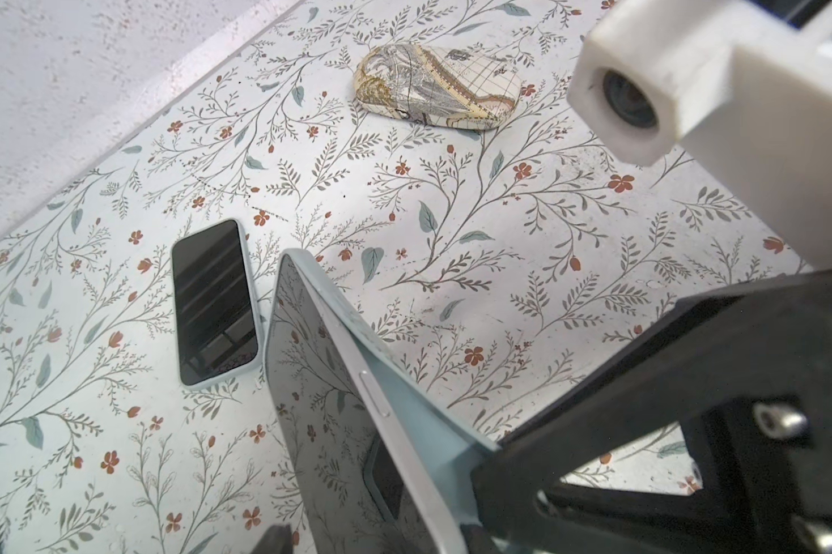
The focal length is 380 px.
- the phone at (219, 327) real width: 7 centimeters.
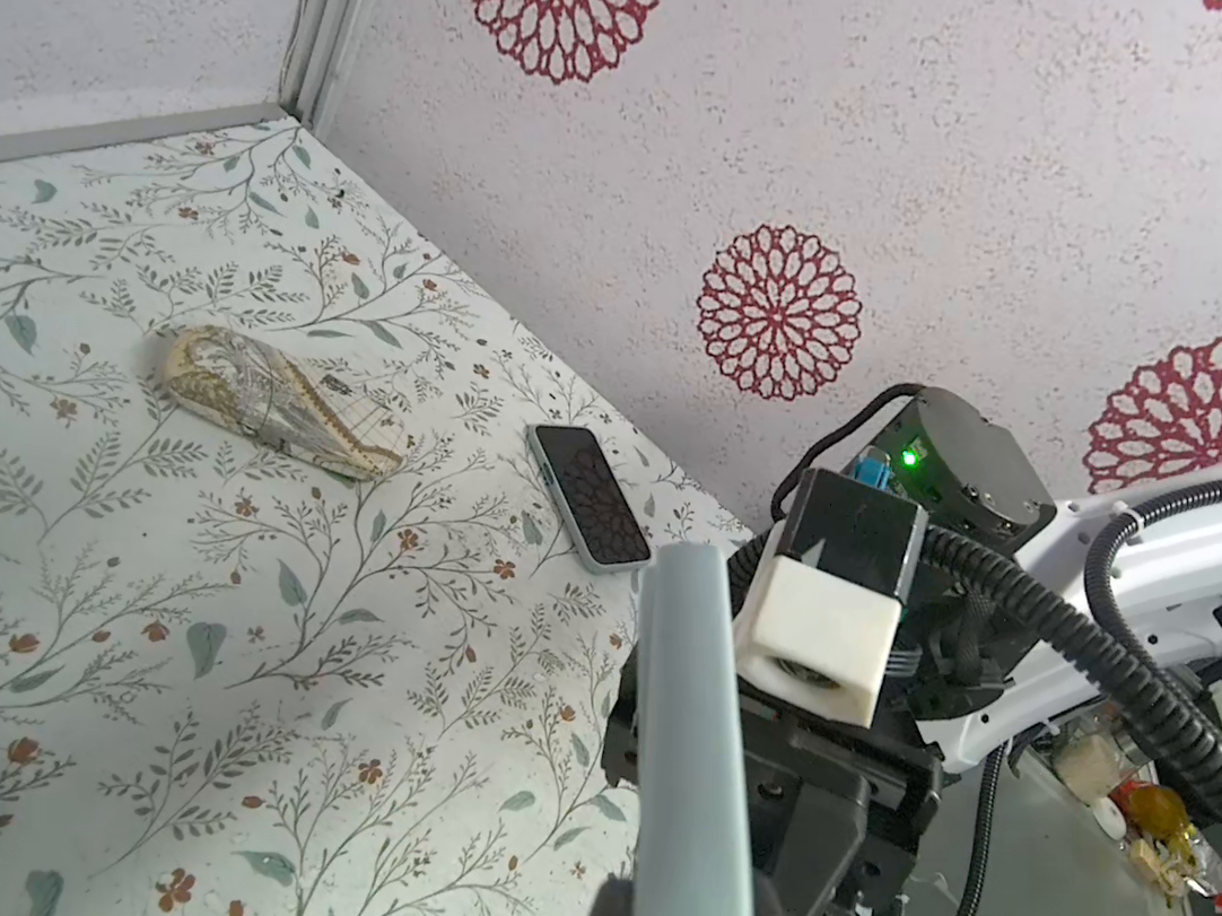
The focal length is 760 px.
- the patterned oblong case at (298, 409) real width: 6 centimeters.
